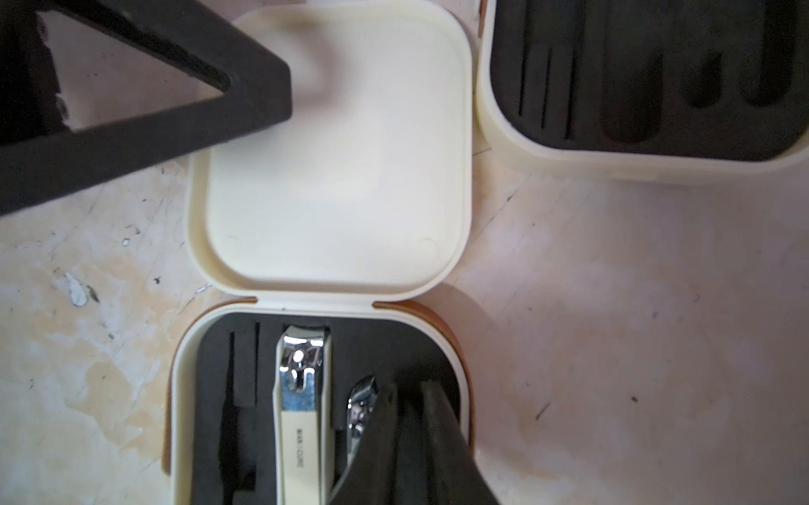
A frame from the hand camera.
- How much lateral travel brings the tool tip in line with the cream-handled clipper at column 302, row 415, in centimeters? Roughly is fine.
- Left by 4 centimeters.
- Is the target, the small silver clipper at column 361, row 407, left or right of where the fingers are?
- Left.
